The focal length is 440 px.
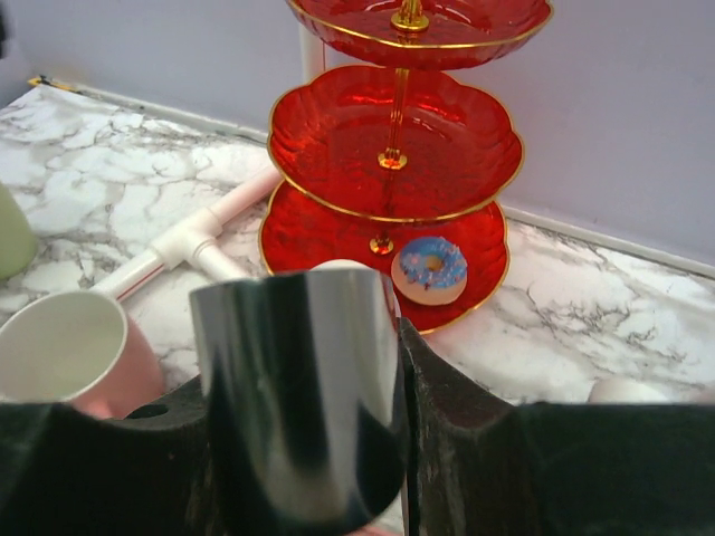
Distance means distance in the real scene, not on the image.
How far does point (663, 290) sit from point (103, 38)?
0.715 metres

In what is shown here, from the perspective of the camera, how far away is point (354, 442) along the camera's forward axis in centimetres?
8.8

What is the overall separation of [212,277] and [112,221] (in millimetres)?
152

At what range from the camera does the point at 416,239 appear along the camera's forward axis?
0.415 metres

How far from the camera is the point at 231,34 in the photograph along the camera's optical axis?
0.475m

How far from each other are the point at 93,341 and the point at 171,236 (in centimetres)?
12.5

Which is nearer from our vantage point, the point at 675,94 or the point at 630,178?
the point at 675,94

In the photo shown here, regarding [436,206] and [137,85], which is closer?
[436,206]

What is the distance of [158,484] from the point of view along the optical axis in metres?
0.056

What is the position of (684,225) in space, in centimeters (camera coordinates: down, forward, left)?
(-4.7, 44.3, -33.1)

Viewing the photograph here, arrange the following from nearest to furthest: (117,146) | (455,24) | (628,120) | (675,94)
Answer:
(455,24) → (675,94) → (628,120) → (117,146)

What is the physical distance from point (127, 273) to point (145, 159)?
195 millimetres

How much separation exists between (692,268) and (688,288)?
0.033 meters

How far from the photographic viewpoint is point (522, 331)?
1.316 feet

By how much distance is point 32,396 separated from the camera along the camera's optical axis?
0.286m

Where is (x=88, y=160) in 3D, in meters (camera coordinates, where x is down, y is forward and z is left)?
(-0.134, 0.521, 0.327)

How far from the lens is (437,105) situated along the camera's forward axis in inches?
14.55

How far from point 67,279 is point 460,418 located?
461 millimetres

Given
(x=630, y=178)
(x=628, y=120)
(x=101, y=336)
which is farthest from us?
(x=630, y=178)

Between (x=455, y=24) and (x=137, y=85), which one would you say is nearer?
(x=455, y=24)

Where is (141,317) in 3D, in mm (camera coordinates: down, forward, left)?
(43, 398, 201)

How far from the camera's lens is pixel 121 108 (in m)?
0.581

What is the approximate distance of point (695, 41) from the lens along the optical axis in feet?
1.083
